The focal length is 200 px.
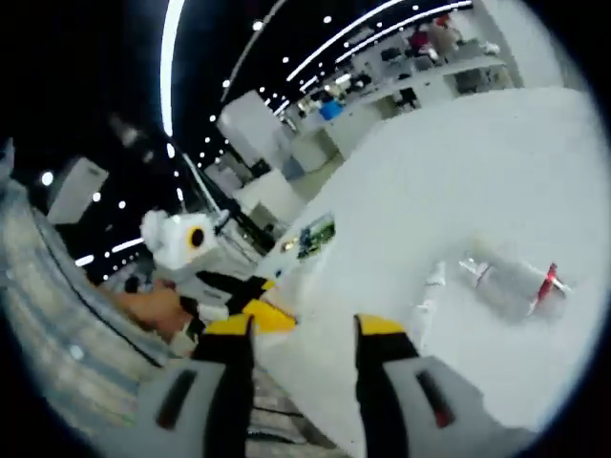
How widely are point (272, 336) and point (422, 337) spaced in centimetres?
28.3

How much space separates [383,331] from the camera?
0.077 metres

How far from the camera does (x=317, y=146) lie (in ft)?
12.204

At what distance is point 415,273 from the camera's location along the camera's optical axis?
251 mm

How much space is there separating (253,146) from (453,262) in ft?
15.770

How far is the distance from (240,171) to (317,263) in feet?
18.310

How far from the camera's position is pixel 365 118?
2.331 metres

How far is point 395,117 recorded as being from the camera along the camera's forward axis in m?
0.866

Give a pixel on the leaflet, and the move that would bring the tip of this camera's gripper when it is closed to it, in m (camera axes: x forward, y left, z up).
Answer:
(315, 234), offset (0.403, -0.015, 0.038)

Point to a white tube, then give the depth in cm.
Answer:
[430, 291], 19.2 cm

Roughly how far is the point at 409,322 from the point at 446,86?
7.585 ft

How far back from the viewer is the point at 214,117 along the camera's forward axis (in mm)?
4291

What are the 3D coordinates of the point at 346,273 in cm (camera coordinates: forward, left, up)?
(35.2, -7.4, -8.3)

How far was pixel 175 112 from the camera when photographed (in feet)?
9.117

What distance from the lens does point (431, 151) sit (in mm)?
438

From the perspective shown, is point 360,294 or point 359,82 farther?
point 359,82

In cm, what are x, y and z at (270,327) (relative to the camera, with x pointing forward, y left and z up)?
(16.6, 3.2, -9.3)

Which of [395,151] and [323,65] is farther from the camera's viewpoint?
[323,65]

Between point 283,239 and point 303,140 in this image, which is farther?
point 303,140
